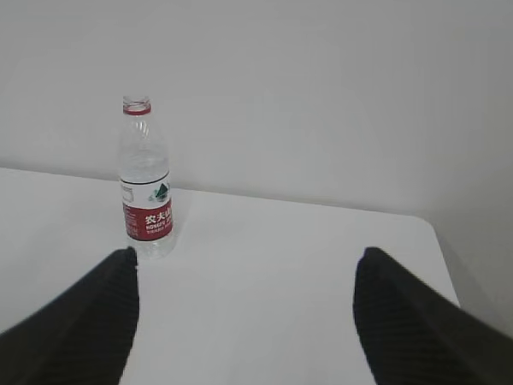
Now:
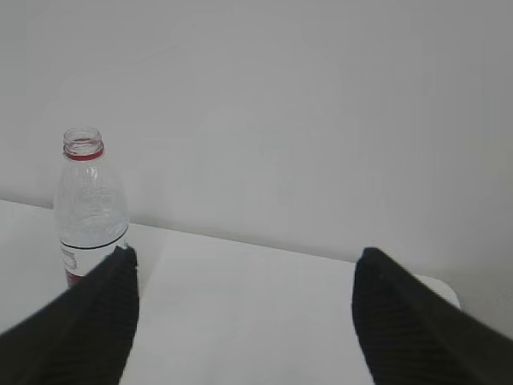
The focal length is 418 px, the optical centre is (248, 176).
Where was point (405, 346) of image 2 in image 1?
on the gripper
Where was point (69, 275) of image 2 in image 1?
[127, 208]
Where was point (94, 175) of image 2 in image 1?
[144, 128]
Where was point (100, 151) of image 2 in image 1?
[149, 108]
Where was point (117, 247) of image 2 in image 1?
[162, 184]
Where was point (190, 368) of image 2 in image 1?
[220, 278]
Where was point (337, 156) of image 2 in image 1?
[329, 117]
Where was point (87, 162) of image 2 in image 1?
[139, 117]
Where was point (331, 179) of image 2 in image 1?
[325, 137]
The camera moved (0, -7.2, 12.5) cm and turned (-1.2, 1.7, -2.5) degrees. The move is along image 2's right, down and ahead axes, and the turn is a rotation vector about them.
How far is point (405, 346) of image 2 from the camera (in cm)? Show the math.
Same point in image 1: it moves with the camera, so can't triangulate
Depth by eye ≈ 8.8 cm
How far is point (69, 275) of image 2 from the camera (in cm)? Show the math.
Same point in image 1: (127, 208)
Lens distortion: small
With the camera's turn undone = (127, 208) rotated by (1.2, -1.7, 2.5) degrees = (112, 194)
Shift in y = 194 - 275 = -81 px
Pixels from centre = 194 - 176 = 18 px
Depth = (focal length · move down - pixels from centre · move ahead) / shift = (418 · (-7.2) - 18 · 12.5) / (-81) = (-3009.6 - 225) / (-81) = -3234.6 / (-81) = 39.9 cm
